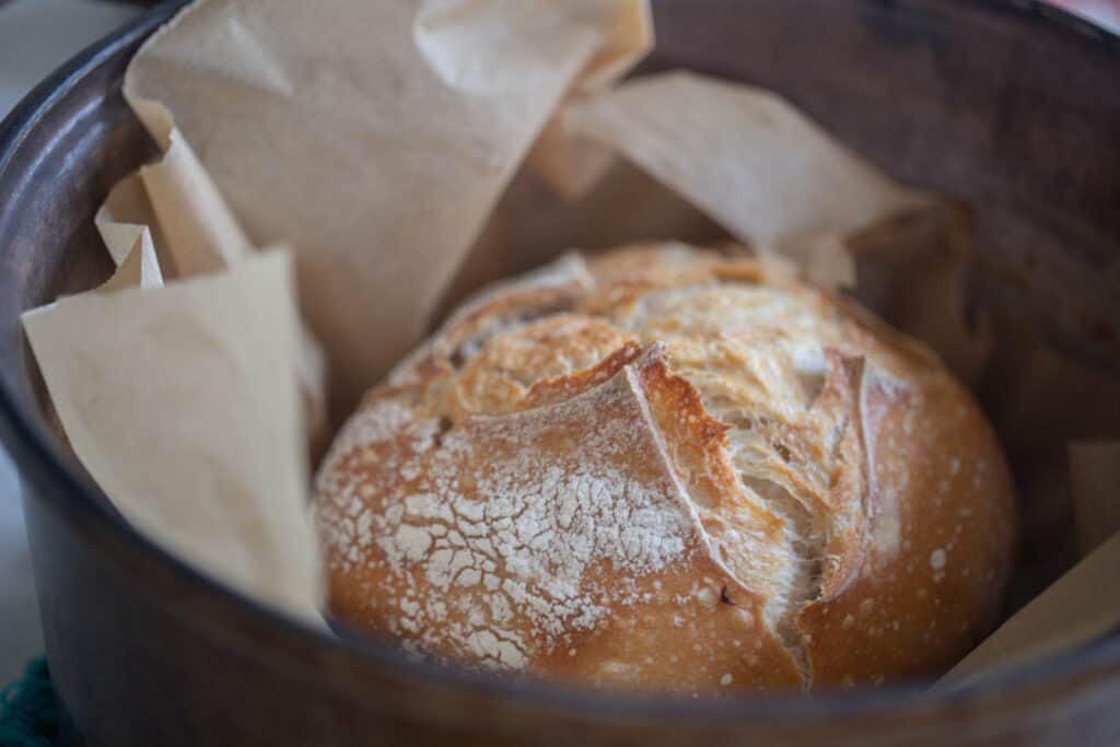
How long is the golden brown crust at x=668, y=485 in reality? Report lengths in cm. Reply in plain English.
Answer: End to end, the golden brown crust at x=668, y=485 spans about 19.0 cm.
